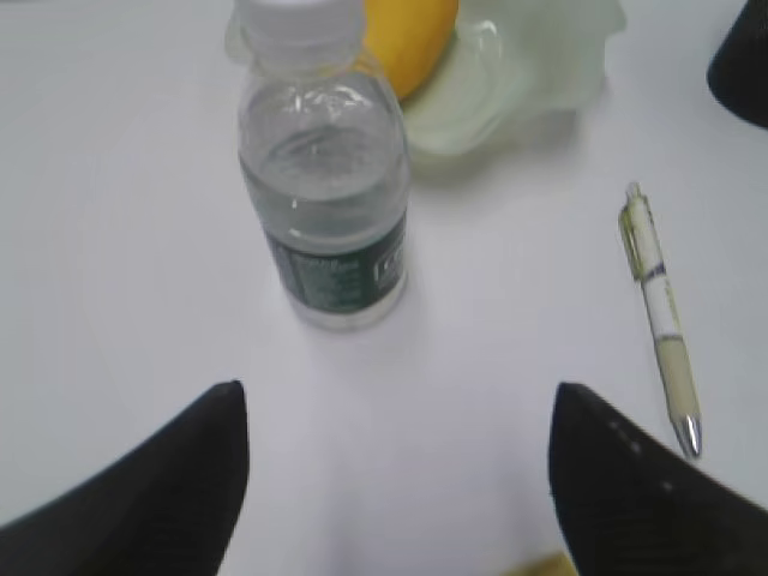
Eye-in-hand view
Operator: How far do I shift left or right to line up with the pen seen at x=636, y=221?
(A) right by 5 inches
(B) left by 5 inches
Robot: (A) right by 5 inches
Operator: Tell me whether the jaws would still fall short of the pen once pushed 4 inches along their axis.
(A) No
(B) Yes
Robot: (B) Yes
